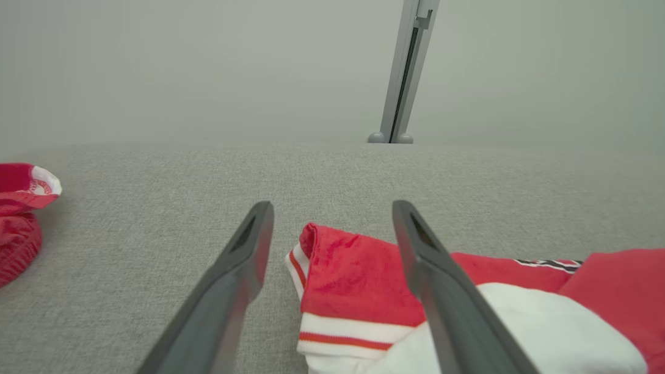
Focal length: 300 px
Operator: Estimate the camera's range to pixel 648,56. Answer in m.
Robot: 0.658 metres
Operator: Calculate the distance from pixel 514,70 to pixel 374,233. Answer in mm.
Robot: 647 millimetres
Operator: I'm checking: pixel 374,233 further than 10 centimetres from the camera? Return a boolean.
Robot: true
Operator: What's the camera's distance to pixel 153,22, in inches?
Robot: 21.7 inches
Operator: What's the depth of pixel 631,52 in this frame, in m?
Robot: 0.649 metres
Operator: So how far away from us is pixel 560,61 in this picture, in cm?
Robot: 65.3 centimetres
